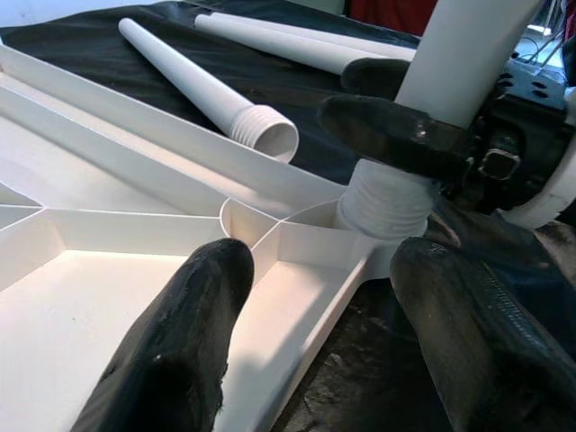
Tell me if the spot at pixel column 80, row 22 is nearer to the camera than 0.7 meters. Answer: yes
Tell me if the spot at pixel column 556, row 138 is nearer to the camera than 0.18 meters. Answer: yes
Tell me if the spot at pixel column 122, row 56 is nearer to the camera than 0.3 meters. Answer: no
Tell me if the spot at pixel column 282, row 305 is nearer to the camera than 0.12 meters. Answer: no
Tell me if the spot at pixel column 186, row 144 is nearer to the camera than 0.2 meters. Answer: no
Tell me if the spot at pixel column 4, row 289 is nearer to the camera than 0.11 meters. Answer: no
